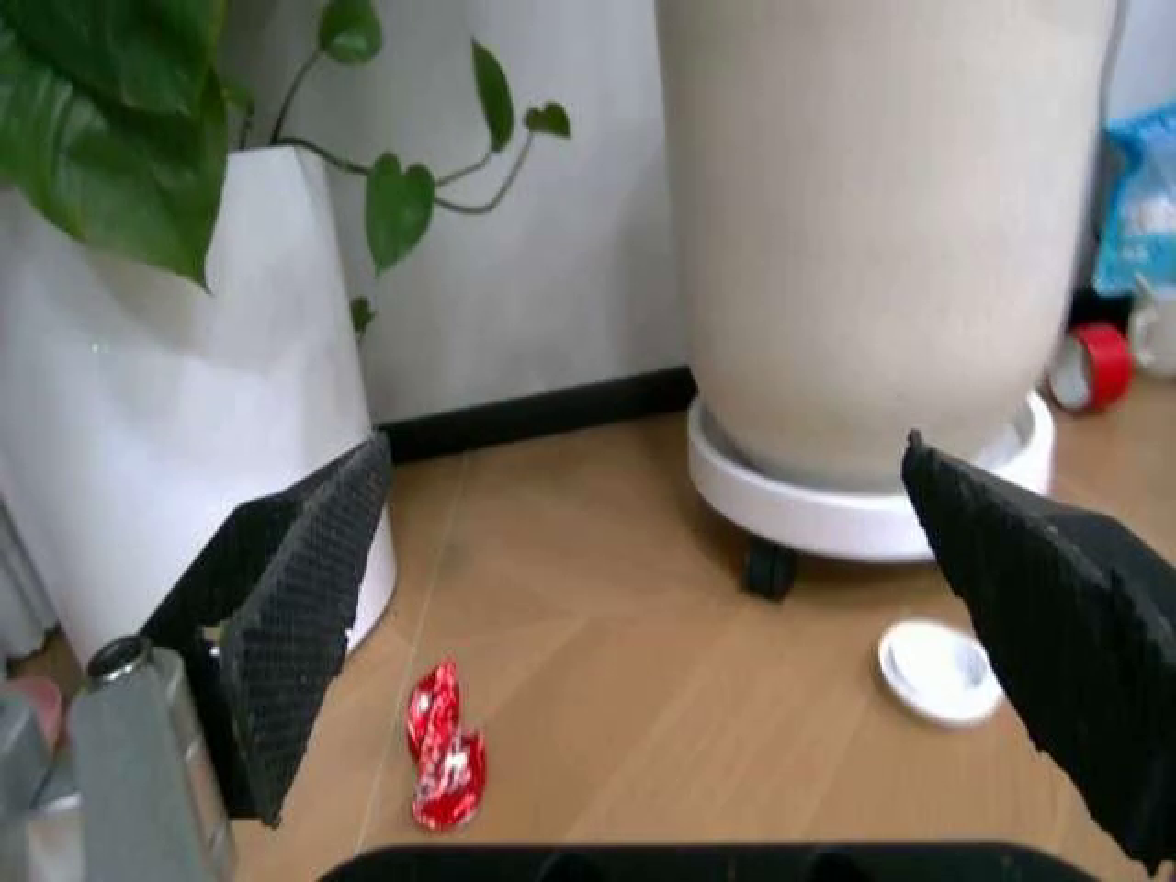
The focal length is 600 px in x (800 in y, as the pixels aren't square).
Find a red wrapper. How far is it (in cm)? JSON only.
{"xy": [451, 757], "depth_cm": 50.9}
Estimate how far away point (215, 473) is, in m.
0.552
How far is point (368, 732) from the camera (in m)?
0.593
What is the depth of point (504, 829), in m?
0.490
